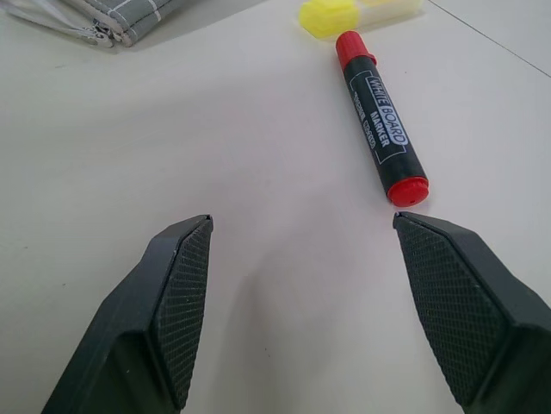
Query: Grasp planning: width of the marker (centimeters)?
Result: 1.8 centimetres.
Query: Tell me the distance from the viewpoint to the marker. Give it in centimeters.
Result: 14.5 centimetres.
